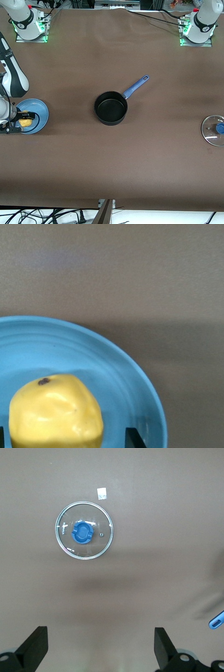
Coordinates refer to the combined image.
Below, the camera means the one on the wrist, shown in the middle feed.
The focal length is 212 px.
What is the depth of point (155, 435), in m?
0.159
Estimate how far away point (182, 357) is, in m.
0.166
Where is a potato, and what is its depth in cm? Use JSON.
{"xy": [56, 426], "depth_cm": 12.3}
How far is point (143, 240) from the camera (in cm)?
14.4
